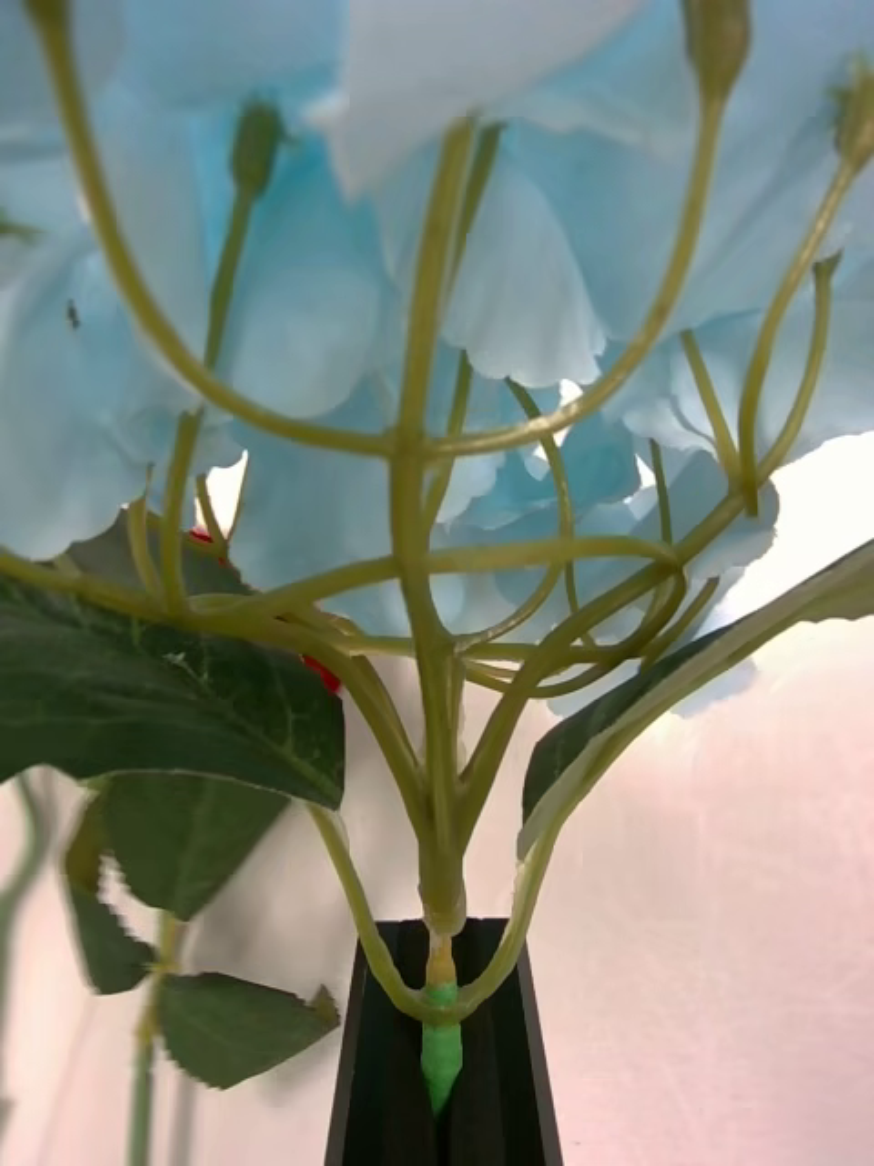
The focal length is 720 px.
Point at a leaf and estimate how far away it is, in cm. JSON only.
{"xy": [217, 1030], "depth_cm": 18.1}
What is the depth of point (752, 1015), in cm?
18.2
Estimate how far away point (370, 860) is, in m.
0.215
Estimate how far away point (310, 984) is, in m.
0.205
